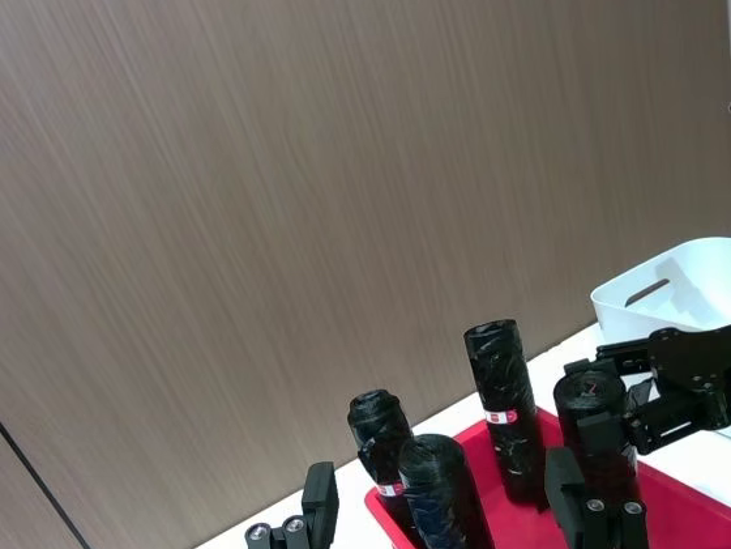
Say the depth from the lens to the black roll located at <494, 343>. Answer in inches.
16.6
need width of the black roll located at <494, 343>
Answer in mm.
43
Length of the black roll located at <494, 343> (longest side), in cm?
16.3
